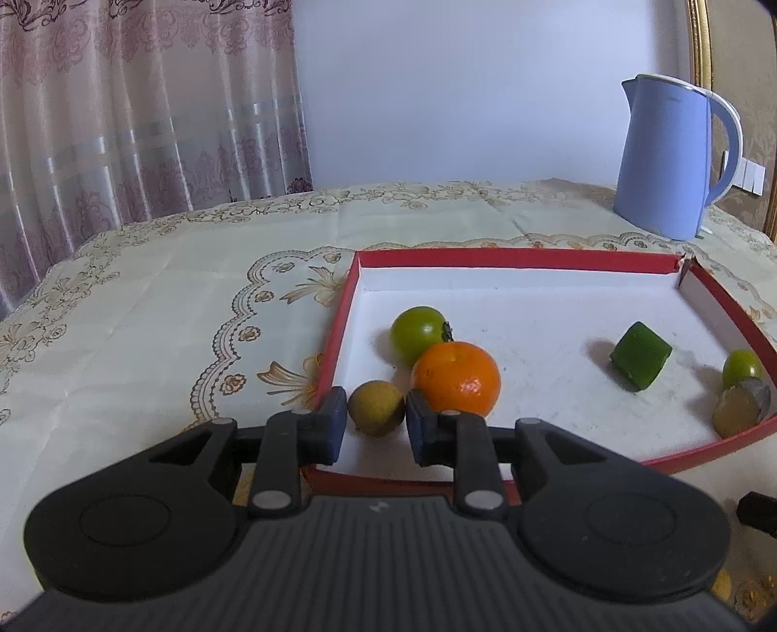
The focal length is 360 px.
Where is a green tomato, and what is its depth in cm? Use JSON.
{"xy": [419, 327], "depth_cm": 19.7}
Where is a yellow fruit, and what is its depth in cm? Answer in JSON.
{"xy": [376, 404], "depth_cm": 14.6}
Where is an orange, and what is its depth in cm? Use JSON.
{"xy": [457, 376], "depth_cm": 15.9}
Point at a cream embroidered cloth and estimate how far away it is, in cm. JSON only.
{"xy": [179, 321], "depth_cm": 27.1}
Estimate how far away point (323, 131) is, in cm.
112.6
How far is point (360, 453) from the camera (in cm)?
16.6
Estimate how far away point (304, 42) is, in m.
0.950
